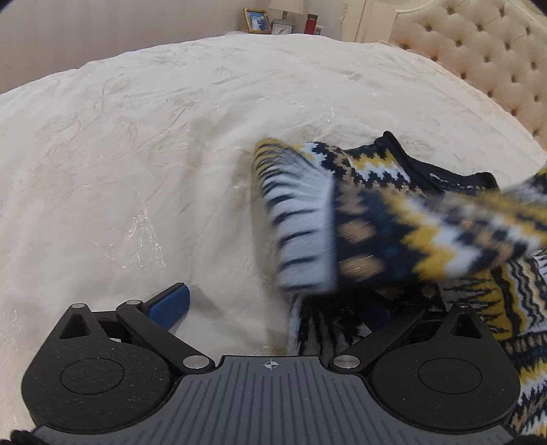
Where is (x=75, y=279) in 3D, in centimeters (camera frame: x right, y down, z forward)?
(-11.0, 2.7, 11.4)

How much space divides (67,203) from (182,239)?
0.309 ft

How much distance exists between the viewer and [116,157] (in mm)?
171

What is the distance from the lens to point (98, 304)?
0.111m

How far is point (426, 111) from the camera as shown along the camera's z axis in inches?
15.35

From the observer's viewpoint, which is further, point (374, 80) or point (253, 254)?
point (374, 80)

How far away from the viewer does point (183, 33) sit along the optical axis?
0.862 metres

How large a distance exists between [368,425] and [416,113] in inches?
18.66

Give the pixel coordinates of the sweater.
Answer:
[392, 223]

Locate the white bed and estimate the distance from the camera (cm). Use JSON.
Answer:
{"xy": [137, 153], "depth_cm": 17.6}

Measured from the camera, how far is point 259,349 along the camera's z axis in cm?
11.9

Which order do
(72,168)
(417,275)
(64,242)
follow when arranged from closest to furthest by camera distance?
(417,275) < (64,242) < (72,168)

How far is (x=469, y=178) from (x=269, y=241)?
0.270m

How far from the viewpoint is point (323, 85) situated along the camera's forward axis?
1.080 feet

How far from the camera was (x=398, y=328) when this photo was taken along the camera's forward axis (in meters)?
0.075

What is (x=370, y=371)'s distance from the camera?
6.2cm

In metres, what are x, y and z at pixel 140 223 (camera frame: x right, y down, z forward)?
(-0.079, -0.005, 0.145)

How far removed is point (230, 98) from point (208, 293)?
0.676ft

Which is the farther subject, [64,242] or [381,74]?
[381,74]
